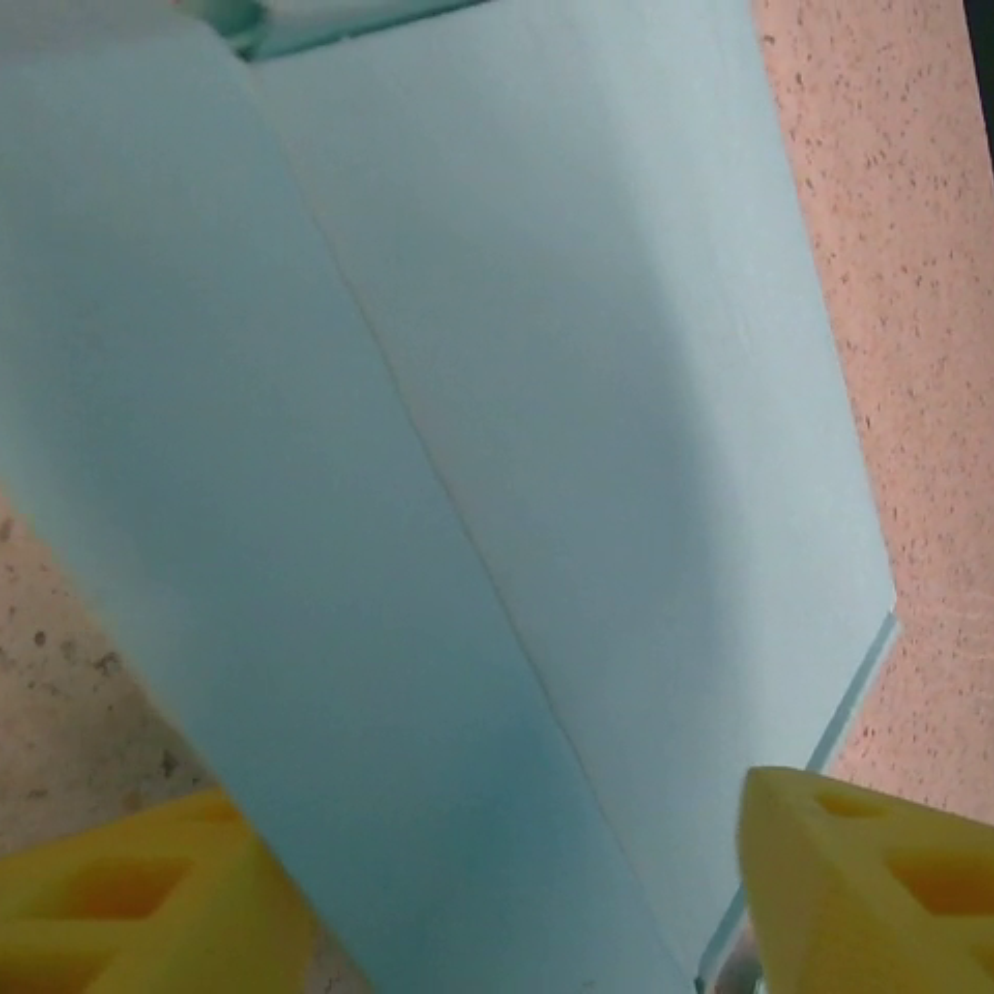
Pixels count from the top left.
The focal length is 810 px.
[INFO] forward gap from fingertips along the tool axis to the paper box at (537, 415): 2.6 cm
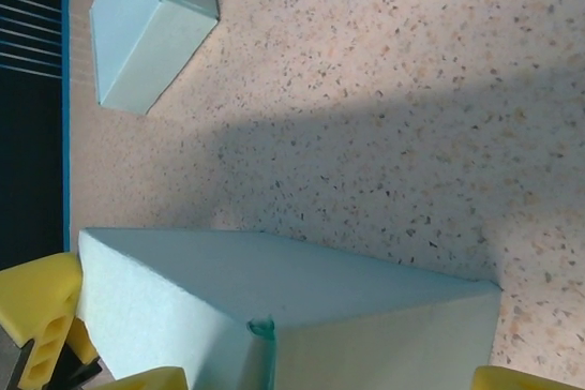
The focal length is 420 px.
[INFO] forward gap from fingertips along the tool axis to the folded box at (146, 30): 25.6 cm
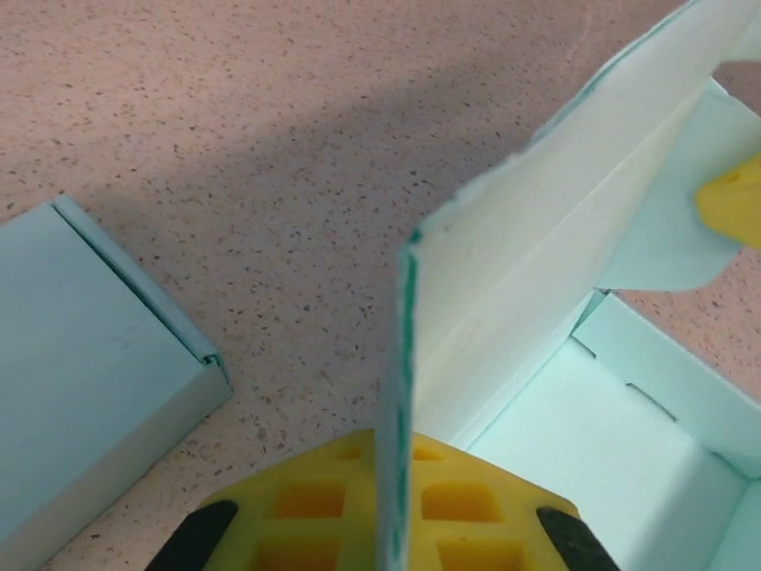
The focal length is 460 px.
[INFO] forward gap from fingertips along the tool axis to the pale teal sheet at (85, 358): 6.4 cm
